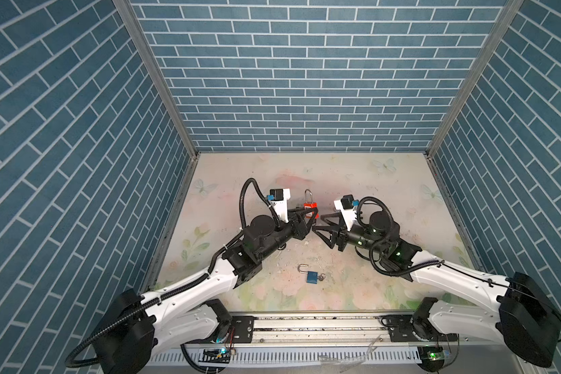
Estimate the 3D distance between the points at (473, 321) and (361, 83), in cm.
82.6
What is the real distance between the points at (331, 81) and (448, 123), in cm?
58.1
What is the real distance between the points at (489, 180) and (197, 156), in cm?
124.1
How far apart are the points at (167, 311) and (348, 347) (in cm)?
53.9
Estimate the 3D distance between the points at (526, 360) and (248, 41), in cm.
107.1
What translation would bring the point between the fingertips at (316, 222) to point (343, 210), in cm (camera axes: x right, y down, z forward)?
6.8, -4.8, -7.5
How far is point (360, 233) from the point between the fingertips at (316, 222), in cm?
13.6
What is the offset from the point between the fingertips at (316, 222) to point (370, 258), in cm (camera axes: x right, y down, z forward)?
13.3, 7.1, -10.4
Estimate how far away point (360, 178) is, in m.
1.14
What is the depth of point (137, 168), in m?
0.85
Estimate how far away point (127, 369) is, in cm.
41.4
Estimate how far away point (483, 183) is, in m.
0.91
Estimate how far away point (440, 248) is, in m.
0.92
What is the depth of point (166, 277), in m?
0.86
